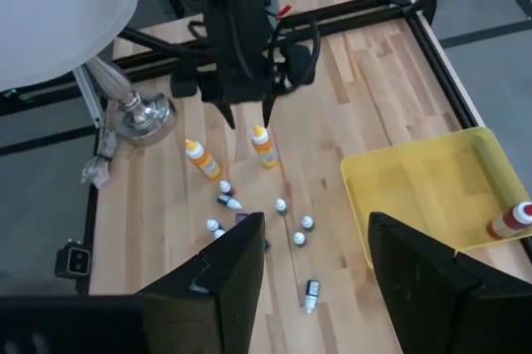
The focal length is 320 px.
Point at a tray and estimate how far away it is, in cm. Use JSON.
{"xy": [442, 182], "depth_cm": 55.9}
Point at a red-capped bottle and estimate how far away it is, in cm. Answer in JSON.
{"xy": [523, 214], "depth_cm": 42.5}
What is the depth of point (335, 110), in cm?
65.5
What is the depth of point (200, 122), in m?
0.690
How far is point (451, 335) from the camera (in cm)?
6.5
